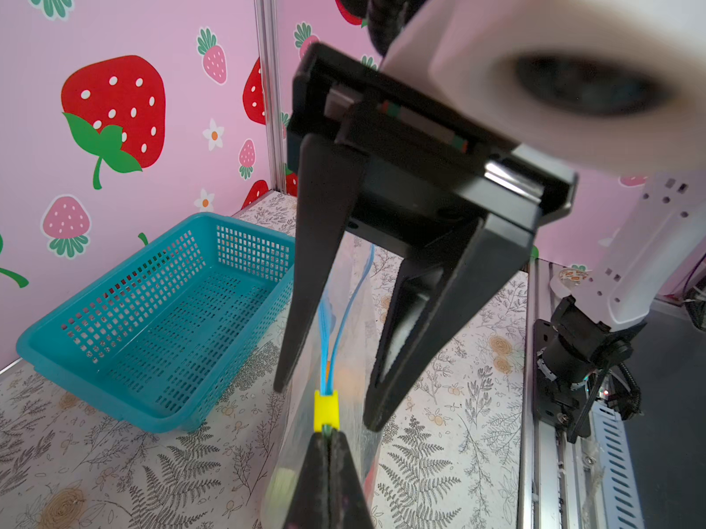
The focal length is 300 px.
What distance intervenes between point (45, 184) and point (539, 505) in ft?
2.648

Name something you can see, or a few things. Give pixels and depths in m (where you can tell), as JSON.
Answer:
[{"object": "light-blue zipper", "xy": [325, 357]}, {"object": "yellow slider", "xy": [326, 409], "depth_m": 0.094}]

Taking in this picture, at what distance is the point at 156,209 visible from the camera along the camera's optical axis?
1.972 ft

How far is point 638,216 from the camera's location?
1.119 feet

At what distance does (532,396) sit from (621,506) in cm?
13.9

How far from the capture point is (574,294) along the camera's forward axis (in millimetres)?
426

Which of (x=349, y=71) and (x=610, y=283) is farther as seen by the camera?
(x=610, y=283)

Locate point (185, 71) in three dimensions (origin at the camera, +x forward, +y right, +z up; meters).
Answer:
(0.582, -0.337, 0.360)

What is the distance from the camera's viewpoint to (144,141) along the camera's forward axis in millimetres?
544

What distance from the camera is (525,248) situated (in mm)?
97

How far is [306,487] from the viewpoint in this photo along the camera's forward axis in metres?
0.067

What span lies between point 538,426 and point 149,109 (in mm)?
821

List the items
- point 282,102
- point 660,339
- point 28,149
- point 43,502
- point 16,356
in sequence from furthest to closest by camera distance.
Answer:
point 282,102, point 660,339, point 16,356, point 28,149, point 43,502

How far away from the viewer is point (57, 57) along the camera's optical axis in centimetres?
40.2

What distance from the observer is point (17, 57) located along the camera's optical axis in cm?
36.7

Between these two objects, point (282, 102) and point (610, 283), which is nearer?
point (610, 283)

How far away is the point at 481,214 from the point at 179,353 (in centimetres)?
51.0

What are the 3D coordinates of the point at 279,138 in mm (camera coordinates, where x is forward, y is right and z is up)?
(857, -218, 340)
